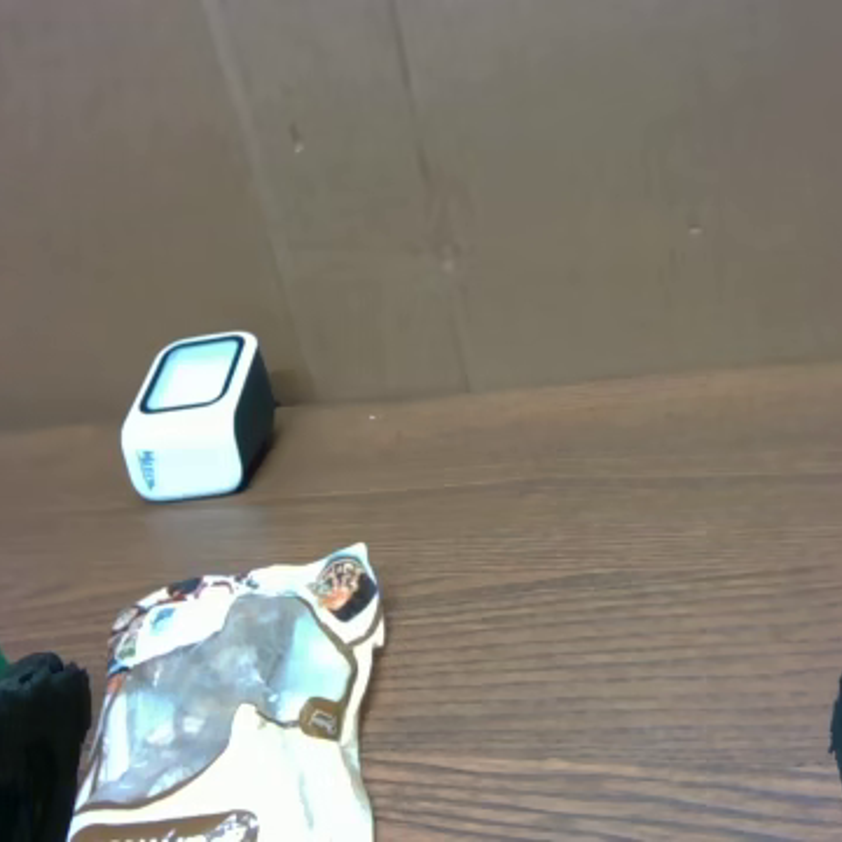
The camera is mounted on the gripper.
The snack bag located at (239, 667) sits 33.9 centimeters from the camera.
To be in line with the snack bag located at (239, 667), the fingertips should slide 10.7 centimeters left.
